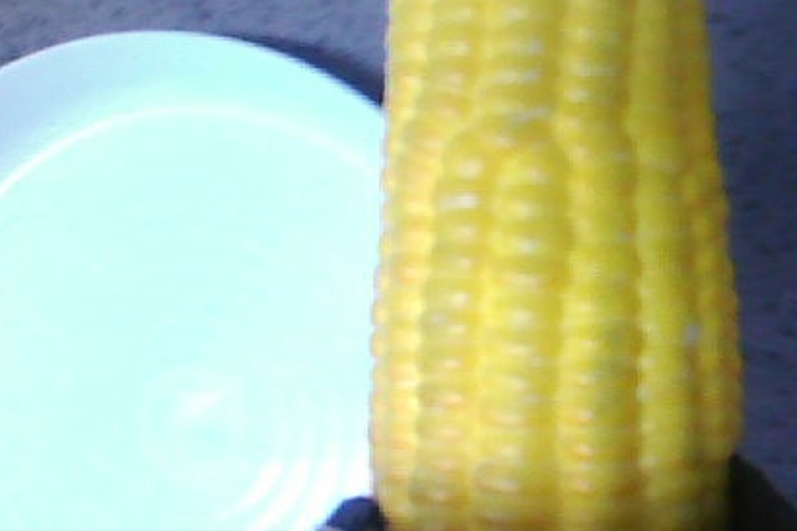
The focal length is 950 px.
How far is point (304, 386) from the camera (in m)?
0.231
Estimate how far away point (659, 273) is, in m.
0.104
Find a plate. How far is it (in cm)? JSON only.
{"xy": [121, 405], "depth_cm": 24.0}
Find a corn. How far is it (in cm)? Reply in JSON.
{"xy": [549, 327], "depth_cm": 10.0}
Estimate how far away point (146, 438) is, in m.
0.239
